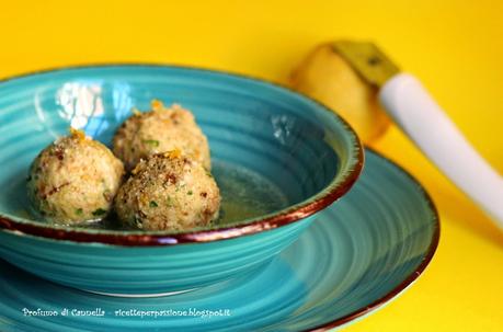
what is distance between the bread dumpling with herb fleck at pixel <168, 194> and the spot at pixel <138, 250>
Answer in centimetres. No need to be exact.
around 7 cm

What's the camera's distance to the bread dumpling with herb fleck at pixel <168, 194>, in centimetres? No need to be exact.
around 63 cm

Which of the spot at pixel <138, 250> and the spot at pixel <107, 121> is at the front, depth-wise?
the spot at pixel <138, 250>

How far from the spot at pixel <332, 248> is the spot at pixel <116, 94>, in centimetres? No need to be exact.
around 17 cm

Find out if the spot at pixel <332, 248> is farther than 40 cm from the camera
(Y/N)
Y

